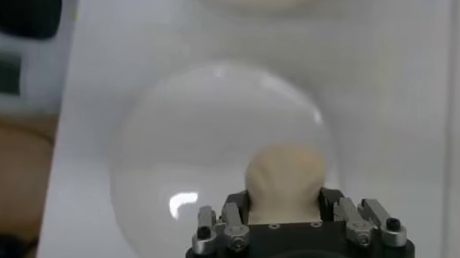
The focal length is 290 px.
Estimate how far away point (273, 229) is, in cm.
15.9
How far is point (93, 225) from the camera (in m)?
0.38
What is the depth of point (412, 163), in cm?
47.8
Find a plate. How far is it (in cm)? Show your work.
Location: (163, 158)
Endpoints: (116, 219), (297, 89)
Span in pixels = sqrt((297 - 116)^2 + (219 - 89)^2) = 223 px
Real span: about 30.8 cm
Depth = focal length * real span / span in pixels = 290 * 30.8 / 223 = 40.1 cm
